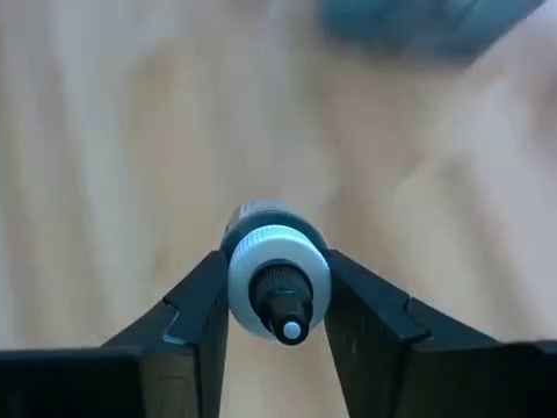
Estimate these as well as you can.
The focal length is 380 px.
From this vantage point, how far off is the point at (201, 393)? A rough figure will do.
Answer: 6 cm
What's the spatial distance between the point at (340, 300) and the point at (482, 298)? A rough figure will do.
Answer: 20 cm
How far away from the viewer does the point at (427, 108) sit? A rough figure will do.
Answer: 28 cm
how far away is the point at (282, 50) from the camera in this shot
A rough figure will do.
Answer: 29 cm
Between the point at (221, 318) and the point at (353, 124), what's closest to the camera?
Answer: the point at (221, 318)
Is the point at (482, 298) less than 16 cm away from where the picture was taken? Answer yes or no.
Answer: no
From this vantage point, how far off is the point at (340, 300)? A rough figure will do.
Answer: 10 cm
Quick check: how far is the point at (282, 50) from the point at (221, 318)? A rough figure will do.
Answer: 26 cm
